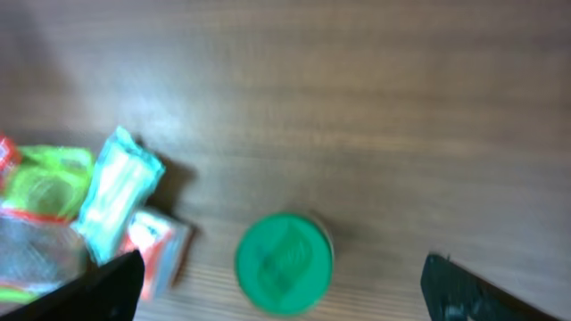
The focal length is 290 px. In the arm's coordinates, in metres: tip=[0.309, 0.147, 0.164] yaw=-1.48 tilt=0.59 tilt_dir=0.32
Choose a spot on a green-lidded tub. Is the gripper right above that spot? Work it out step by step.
Green-lidded tub: pixel (284, 252)
Spot straight below the gripper: (304, 234)
Offset right in the picture ≈ -0.013 m
Offset up in the picture ≈ -0.012 m
Picture right, in the arm's axes = (cos(yaw), sin(yaw)) = (cos(-1.48), sin(-1.48)) = (0.091, -0.996)
Picture up, in the arm's axes = (-sin(yaw), cos(yaw)) = (0.996, 0.091)
Move = offset right × picture right + offset up × picture up = -0.013 × (0.091, -0.996) + (-0.012) × (0.996, 0.091) = (-0.013, 0.012) m
Goal = tip + move = (0.309, 0.147) + (-0.013, 0.012) = (0.296, 0.159) m
Distance to move = √((-0.013)² + 0.012²) = 0.018 m
Lined up (within 0.02 m)? 0.018 < 0.02, so yes
